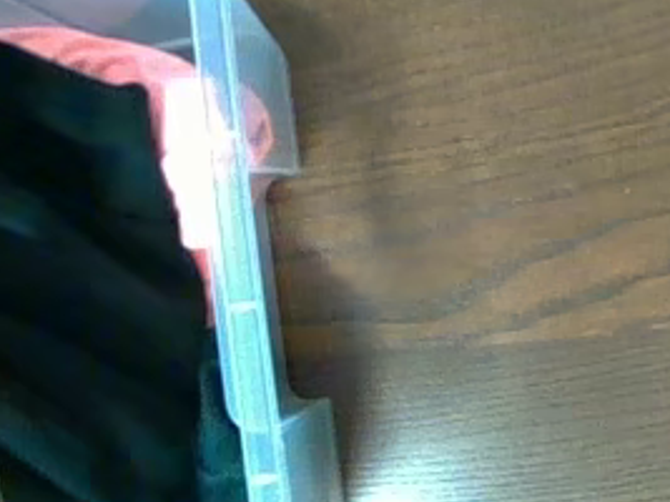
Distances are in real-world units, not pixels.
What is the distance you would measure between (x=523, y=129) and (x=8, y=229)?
0.210 m

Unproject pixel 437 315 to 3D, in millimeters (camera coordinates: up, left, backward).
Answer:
(-28, -47, -363)

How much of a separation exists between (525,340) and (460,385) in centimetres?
3.5

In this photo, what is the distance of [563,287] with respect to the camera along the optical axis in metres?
0.350

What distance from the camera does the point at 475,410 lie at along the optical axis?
360 millimetres

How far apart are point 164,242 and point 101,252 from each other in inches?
0.91

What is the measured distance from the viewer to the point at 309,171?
376 mm

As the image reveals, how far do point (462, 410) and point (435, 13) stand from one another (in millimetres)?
178

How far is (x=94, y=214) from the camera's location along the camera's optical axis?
0.314 m

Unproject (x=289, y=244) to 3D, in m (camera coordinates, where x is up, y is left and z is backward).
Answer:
(0.003, 0.020, -0.379)

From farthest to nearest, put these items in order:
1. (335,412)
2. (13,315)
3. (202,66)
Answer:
(335,412)
(13,315)
(202,66)

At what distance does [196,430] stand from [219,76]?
0.455ft

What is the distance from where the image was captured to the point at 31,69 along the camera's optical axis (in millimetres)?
311

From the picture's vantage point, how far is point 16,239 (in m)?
0.295

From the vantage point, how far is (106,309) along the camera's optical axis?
0.307m

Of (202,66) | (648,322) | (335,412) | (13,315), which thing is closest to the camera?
(202,66)

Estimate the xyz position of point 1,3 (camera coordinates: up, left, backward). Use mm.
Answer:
(94, 126, -318)

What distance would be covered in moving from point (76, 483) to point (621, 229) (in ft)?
0.775

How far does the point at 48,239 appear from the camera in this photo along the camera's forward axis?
0.979 feet

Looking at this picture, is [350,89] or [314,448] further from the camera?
[350,89]

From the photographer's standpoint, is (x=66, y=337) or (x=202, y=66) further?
(x=66, y=337)

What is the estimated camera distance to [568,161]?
349mm
